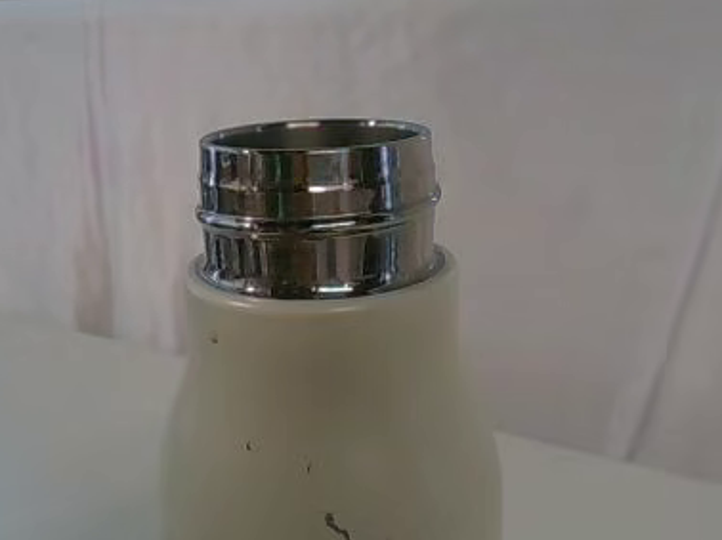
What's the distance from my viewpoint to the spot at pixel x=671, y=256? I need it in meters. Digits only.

0.519

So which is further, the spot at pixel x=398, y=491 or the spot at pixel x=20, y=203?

spot at pixel x=20, y=203

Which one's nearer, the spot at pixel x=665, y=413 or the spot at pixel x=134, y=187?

spot at pixel x=665, y=413

